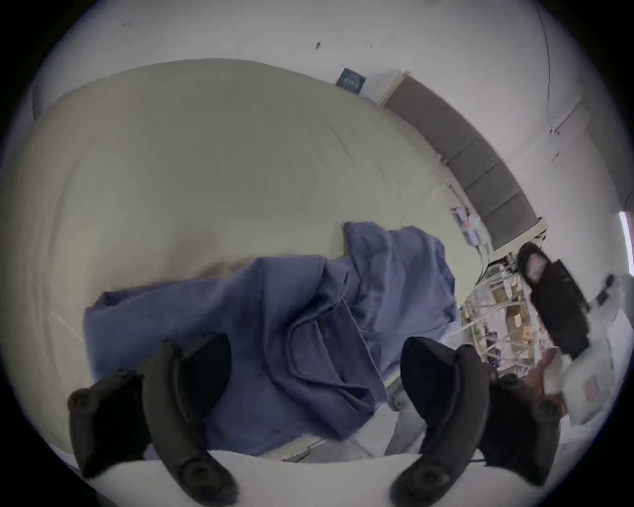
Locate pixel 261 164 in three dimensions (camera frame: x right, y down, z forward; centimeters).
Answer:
(-6.5, -10.3, 19.3)

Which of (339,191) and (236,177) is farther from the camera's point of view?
(339,191)

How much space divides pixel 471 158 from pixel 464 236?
1.651 ft

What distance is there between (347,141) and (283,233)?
27.6 cm

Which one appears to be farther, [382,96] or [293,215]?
[382,96]

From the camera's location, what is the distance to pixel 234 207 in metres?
0.157

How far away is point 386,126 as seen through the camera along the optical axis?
56.5cm

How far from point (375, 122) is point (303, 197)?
21.76 inches

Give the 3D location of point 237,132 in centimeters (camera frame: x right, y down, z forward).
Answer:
(-10.6, -16.0, 19.8)

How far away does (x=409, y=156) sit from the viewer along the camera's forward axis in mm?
497

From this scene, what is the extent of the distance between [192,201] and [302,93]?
0.461 m

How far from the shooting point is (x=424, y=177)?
47.8 cm

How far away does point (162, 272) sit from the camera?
0.346 feet

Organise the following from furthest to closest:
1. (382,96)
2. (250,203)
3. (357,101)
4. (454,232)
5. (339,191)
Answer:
(382,96) → (357,101) → (454,232) → (339,191) → (250,203)

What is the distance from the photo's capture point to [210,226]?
138 millimetres

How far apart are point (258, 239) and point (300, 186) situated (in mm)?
89

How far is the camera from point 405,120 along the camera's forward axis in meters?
0.844

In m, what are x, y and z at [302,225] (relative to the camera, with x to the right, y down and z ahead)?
(-0.015, -0.028, 0.185)

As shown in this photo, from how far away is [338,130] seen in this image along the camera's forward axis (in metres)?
0.337

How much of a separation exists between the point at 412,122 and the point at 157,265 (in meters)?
1.240

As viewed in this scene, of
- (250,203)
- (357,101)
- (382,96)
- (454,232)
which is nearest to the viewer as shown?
(250,203)

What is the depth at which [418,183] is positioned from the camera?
426 mm

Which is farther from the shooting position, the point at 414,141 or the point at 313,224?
the point at 414,141
